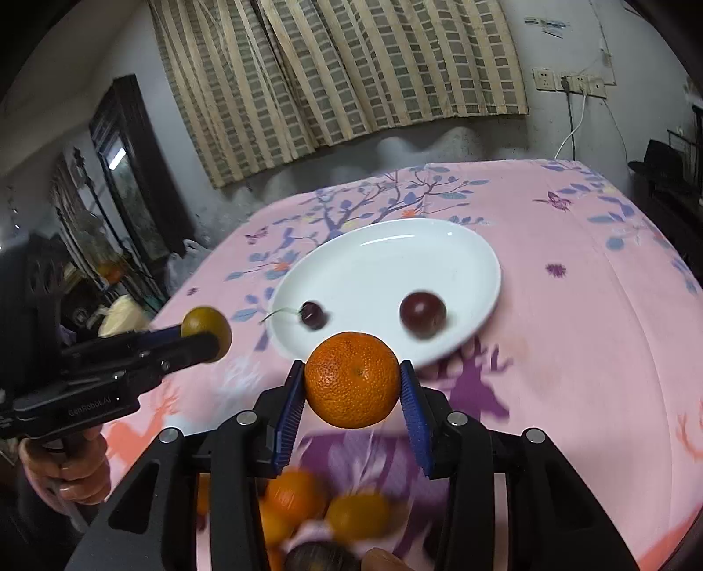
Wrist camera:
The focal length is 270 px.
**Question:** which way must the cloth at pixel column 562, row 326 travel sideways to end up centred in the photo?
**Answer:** Left

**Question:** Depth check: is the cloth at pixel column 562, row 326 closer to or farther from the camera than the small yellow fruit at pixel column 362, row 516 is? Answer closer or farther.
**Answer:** Farther

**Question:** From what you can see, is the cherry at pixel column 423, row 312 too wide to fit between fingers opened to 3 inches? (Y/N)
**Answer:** N

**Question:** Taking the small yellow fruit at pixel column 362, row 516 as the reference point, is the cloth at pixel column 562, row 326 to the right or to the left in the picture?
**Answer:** Right

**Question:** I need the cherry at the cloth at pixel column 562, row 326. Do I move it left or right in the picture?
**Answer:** Right

